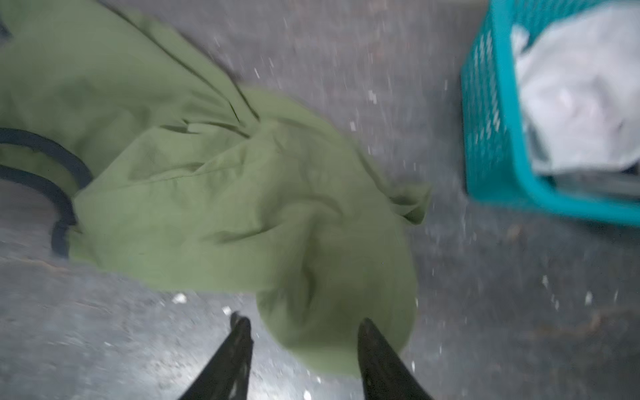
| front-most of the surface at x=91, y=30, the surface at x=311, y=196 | The surface at x=311, y=196. |
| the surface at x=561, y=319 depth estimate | 24.6 centimeters. |
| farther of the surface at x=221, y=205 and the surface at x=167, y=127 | The surface at x=167, y=127. |
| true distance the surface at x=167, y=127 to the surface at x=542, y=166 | 44.7 centimeters. |
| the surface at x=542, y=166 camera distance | 26.1 centimeters. |
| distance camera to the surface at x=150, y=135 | 25.6 centimeters. |
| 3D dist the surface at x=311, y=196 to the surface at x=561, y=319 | 30.2 centimeters. |
